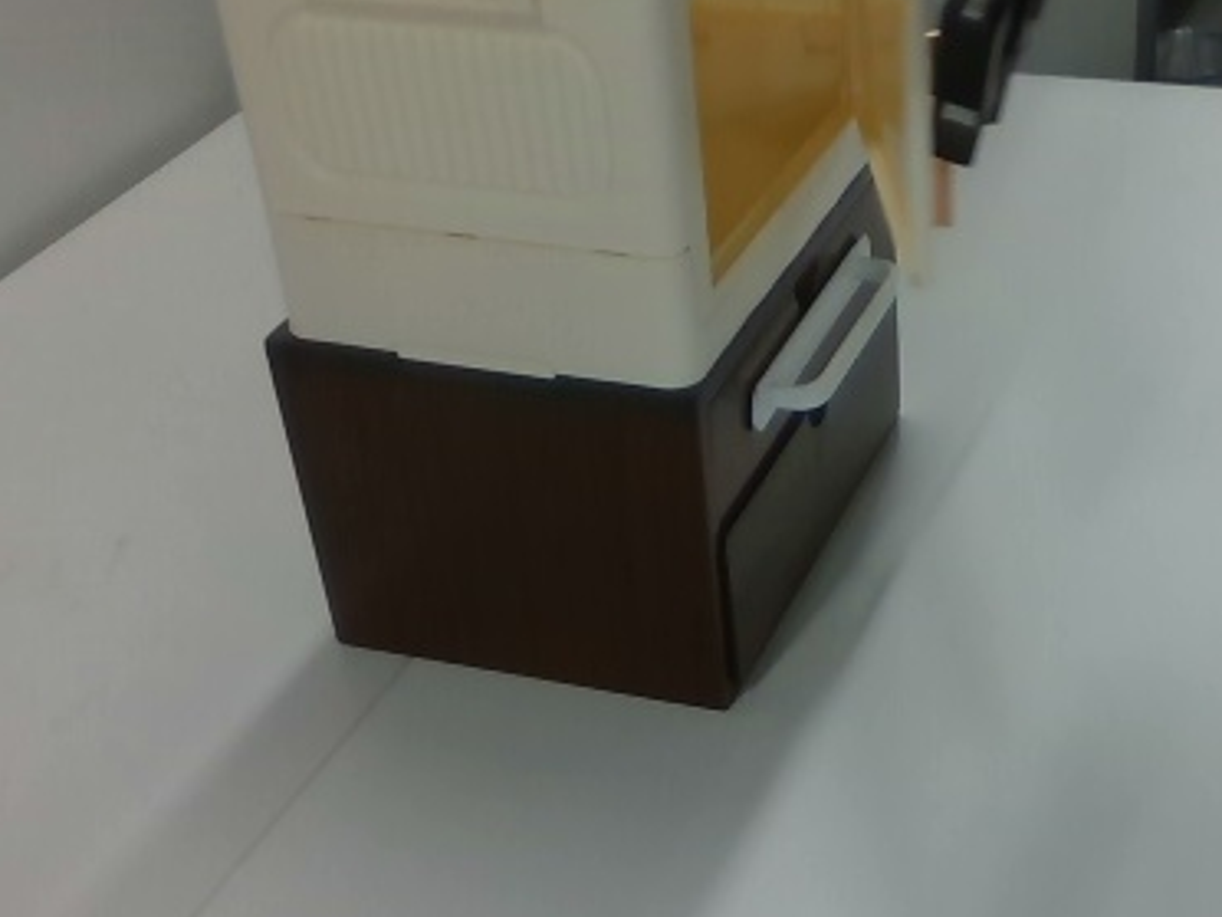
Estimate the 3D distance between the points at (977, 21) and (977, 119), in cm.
8.2
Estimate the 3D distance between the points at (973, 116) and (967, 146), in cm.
1.7
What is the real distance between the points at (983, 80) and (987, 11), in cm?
3.8
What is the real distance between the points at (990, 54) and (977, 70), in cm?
1.2
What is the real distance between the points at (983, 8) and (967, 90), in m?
0.049
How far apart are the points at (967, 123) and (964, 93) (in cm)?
3.0
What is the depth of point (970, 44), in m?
0.901
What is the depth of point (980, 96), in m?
0.927
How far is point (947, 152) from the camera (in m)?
0.977
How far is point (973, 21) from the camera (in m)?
0.889
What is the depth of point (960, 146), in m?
0.970
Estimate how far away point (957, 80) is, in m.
0.931
